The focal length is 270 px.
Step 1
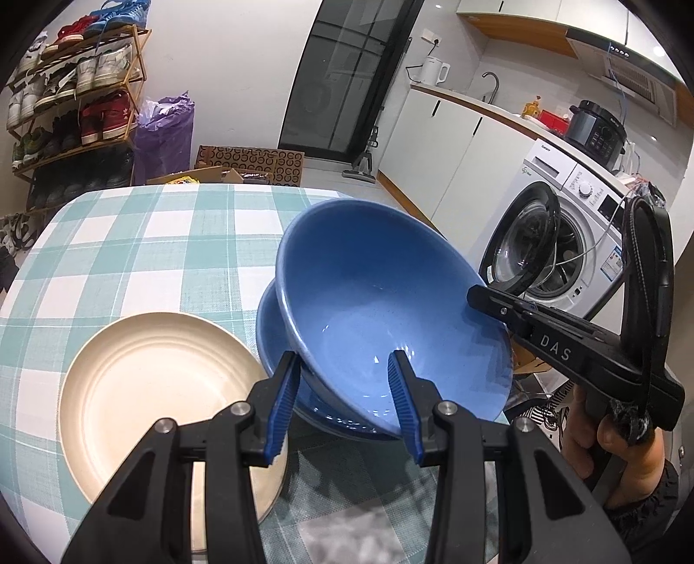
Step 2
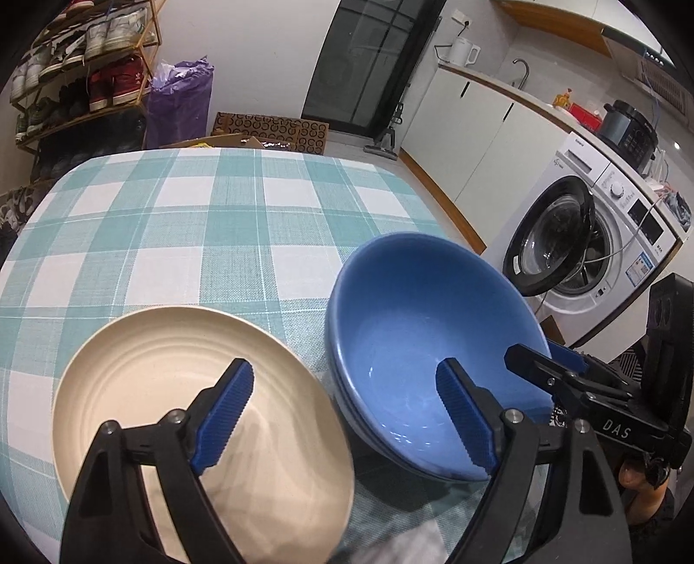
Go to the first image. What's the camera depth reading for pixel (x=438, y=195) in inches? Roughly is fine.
58 inches.
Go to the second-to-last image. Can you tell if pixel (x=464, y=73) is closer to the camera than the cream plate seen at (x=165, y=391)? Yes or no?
No.
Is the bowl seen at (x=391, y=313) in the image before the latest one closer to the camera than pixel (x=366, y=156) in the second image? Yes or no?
Yes.
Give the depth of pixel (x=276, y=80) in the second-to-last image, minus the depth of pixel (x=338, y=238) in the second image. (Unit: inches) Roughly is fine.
20 inches.
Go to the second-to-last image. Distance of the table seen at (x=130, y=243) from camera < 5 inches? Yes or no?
No.
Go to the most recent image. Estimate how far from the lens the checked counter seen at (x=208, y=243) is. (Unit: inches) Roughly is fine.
10 inches.
